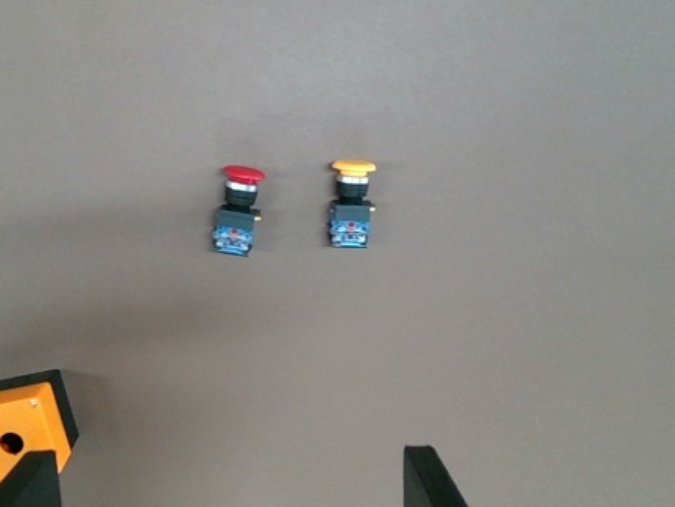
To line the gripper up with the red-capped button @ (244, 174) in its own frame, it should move 0.3 inches to the left and 3.1 inches up.
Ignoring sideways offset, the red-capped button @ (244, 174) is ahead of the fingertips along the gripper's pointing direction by 14.3 inches.
